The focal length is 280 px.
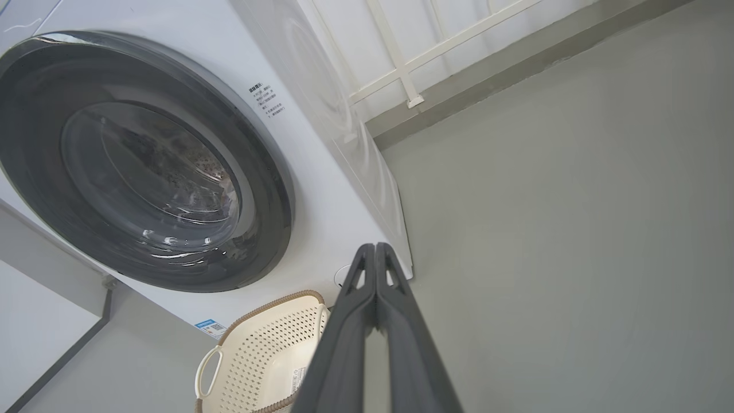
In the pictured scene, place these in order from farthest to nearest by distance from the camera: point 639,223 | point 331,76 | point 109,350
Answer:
1. point 109,350
2. point 331,76
3. point 639,223

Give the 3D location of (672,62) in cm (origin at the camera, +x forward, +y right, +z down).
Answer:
(72.7, 84.3, -38.7)

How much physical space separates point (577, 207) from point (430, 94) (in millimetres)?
826

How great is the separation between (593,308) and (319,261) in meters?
0.47

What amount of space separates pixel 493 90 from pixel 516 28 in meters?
0.30

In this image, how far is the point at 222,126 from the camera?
36.6 centimetres

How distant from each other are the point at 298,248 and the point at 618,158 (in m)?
0.70

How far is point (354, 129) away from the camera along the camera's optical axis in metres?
0.63

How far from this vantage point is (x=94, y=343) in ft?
4.24

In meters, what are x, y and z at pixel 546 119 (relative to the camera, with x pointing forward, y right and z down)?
(0.827, 0.537, -0.250)

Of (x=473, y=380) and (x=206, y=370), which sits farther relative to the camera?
(x=206, y=370)

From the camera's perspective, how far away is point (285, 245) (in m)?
0.50

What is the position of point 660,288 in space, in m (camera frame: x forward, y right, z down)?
(0.391, 0.429, 0.125)

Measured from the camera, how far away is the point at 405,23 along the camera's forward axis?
1058 mm

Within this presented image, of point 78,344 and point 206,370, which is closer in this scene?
point 206,370

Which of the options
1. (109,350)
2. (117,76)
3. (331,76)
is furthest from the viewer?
(109,350)

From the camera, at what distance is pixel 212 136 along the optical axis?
384mm

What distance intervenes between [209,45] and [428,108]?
0.93m

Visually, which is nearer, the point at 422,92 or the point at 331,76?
the point at 331,76

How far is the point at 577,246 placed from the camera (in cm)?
50.2

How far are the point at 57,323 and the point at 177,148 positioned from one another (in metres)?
1.56

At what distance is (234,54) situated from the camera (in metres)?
0.35

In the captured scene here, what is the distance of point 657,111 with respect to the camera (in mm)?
632
